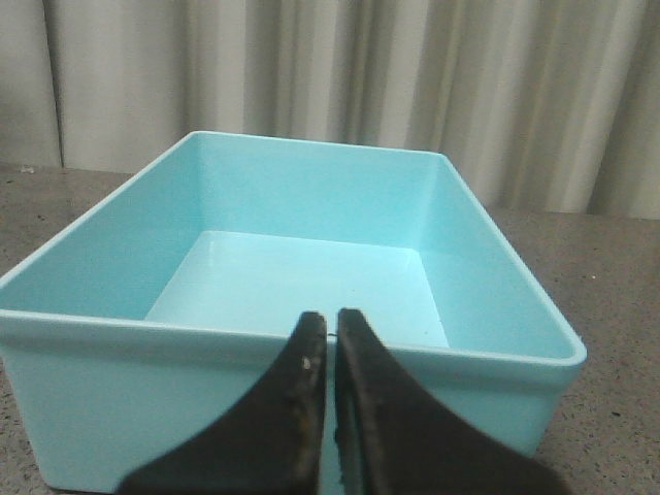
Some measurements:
**Question:** How much more must the gripper move forward for its fingers to be level with the blue box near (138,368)?
(A) 3 inches
(B) 1 inch
**Answer:** (A)

**Question:** How far laterally do the gripper fingers have to travel to be aligned with the blue box?
(A) right by 3 inches
(B) left by 3 inches
**Answer:** (B)

